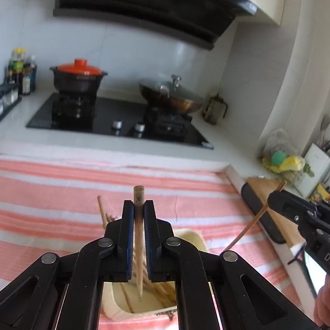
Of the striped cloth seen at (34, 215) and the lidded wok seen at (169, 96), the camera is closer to the striped cloth.
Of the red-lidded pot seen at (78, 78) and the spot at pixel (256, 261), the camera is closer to the spot at pixel (256, 261).
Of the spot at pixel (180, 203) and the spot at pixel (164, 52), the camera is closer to the spot at pixel (180, 203).
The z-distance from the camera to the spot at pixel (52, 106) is 0.641 meters.
